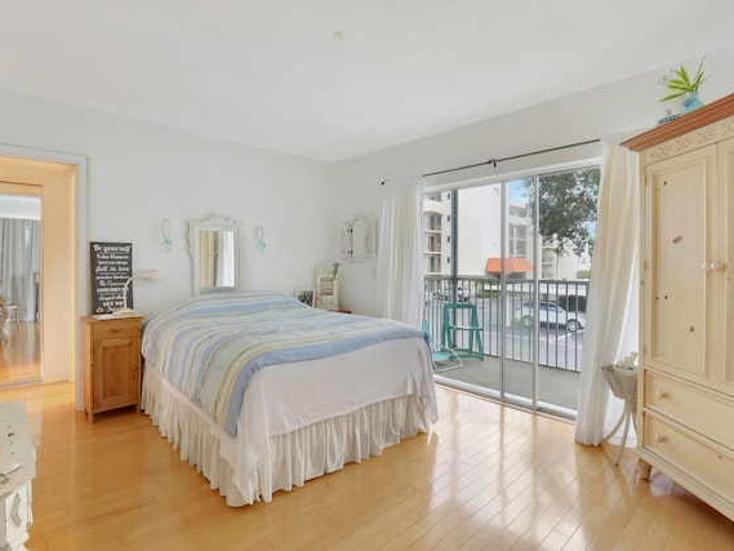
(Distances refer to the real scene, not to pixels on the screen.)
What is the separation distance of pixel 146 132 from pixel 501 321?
376 centimetres

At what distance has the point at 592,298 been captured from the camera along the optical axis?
282 cm

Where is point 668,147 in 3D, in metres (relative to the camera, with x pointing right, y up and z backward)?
(1.62, 0.69, -2.11)

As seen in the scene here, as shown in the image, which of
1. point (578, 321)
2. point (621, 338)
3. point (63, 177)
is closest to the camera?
point (621, 338)

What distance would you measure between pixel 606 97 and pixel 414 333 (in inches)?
87.5

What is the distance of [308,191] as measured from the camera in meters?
4.81

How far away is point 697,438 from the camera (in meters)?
1.94

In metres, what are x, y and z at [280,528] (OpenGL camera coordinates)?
(-0.42, -1.22, -1.83)

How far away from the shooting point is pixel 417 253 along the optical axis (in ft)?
13.2

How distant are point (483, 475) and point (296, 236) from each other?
3287mm

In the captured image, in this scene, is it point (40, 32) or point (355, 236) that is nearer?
point (40, 32)

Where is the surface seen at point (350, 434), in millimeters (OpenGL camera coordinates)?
(-112, -1025, -2468)

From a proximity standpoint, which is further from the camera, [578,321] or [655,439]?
[578,321]

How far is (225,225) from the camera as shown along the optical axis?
398cm

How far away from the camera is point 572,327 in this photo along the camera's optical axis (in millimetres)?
3362

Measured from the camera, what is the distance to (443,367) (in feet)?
14.1

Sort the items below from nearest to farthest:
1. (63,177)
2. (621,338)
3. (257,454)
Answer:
1. (257,454)
2. (621,338)
3. (63,177)

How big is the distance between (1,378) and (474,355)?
4940 millimetres

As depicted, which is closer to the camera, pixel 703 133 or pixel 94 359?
pixel 703 133

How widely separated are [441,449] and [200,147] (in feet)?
11.6

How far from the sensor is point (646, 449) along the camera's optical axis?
2.26 m

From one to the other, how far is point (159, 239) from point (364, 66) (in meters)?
2.46

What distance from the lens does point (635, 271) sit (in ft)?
8.67
